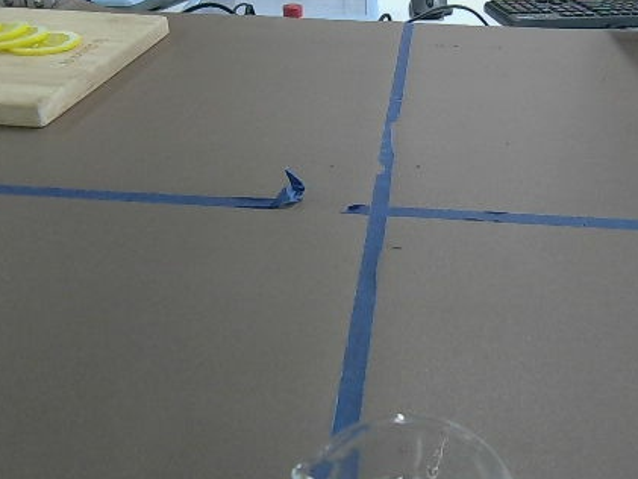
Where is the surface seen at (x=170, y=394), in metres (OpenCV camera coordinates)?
(-0.056, 0.059, 0.279)

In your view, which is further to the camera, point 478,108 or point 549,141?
point 478,108

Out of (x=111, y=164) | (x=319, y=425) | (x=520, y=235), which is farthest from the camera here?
(x=111, y=164)

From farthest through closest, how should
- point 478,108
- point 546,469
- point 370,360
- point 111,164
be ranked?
point 478,108
point 111,164
point 370,360
point 546,469

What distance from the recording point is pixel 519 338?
300mm

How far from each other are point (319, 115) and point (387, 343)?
25.2 centimetres

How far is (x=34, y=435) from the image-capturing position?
26.4 cm

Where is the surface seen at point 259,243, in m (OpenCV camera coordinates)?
(-0.030, 0.002, 0.368)

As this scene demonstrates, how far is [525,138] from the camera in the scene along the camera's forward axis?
0.474 meters

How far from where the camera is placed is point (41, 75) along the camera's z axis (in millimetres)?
536

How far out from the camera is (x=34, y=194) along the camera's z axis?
1.367ft

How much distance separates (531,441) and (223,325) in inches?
5.40

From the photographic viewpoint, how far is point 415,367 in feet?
0.944

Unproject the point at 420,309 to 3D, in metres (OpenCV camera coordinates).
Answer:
(0.046, 0.032, 0.319)

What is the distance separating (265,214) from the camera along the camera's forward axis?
39.4 centimetres

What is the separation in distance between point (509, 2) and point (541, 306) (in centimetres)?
96.7

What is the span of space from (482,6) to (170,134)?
0.877 meters

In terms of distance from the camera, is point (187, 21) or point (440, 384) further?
point (187, 21)

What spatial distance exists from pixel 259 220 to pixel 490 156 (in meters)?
0.164

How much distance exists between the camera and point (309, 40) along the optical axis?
0.673 m

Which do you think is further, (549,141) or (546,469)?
(549,141)

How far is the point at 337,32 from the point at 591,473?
1.779 ft

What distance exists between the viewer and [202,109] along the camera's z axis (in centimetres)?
52.4
